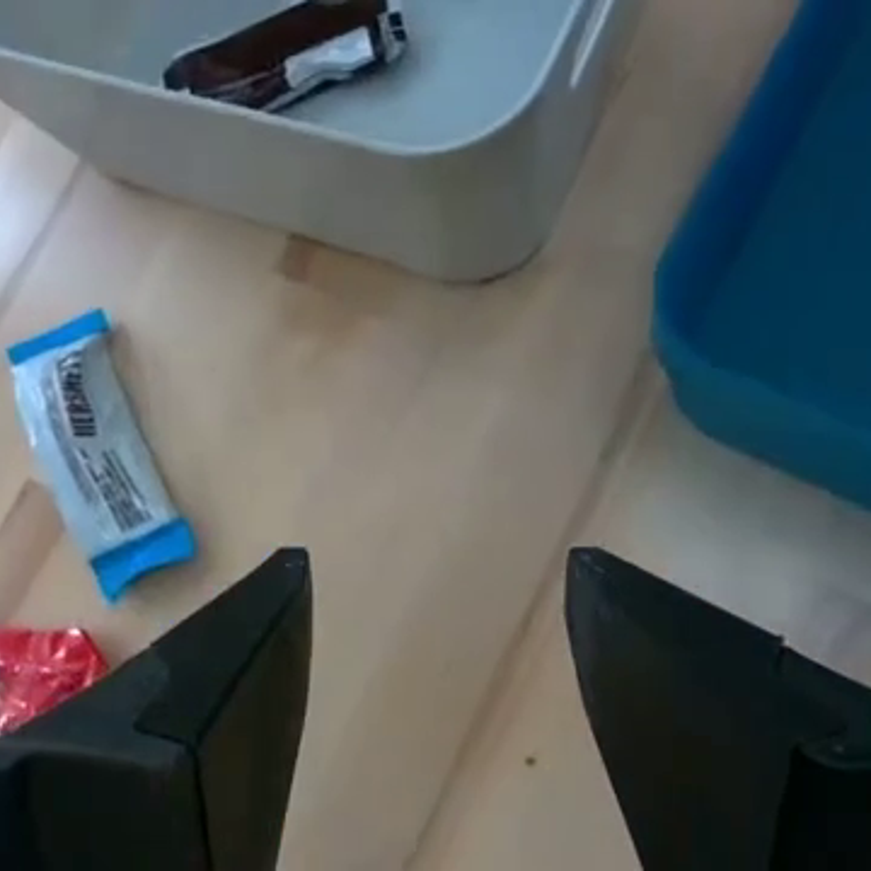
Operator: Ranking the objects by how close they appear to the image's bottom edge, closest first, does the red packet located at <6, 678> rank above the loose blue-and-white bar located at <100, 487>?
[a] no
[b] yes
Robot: [b]
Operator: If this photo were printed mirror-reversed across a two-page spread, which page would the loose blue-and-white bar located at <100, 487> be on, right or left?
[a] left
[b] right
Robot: [b]
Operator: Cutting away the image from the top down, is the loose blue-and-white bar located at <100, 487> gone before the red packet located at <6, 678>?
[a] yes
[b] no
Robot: [a]
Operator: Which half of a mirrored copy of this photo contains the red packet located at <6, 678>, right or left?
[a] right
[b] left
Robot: [a]
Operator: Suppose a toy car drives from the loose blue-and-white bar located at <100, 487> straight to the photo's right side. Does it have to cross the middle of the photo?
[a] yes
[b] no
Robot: [a]
